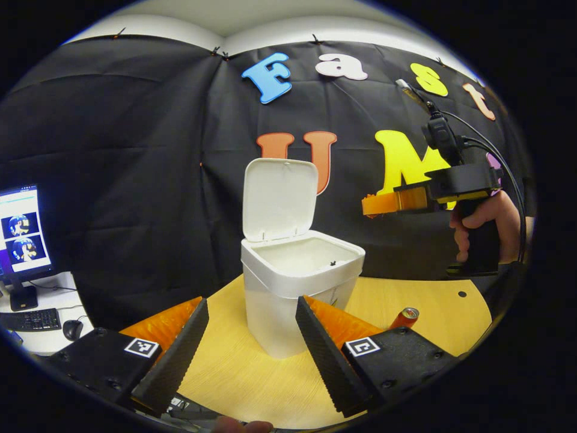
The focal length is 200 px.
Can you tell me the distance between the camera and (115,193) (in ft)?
1.66

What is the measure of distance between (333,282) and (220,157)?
73.6 centimetres

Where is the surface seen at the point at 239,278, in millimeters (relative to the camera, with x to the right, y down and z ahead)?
(-188, 280, 704)

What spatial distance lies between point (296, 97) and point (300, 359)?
3.350ft

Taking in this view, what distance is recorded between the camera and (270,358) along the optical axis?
0.33 metres

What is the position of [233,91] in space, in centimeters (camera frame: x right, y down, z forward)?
(-23.5, -70.2, 72.4)

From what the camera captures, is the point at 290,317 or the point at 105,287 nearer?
the point at 290,317

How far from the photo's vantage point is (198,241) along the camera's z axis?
845 millimetres

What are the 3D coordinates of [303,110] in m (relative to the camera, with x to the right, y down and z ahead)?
(0.080, -0.500, 0.691)

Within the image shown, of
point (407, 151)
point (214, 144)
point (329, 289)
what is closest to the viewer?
point (329, 289)

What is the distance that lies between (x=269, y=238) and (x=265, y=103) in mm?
708

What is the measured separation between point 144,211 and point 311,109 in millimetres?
837

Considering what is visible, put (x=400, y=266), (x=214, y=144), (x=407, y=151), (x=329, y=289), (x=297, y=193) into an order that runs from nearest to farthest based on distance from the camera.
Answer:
1. (x=329, y=289)
2. (x=297, y=193)
3. (x=407, y=151)
4. (x=400, y=266)
5. (x=214, y=144)

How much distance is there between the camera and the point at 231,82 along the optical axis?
71.5cm

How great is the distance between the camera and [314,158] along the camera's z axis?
0.71m

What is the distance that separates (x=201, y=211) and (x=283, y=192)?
0.58m

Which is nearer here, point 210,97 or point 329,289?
point 329,289

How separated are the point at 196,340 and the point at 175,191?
784 millimetres

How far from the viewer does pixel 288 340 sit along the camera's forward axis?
301 millimetres

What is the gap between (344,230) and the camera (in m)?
0.71

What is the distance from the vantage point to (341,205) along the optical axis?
698 mm

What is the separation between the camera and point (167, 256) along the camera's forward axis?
0.72m
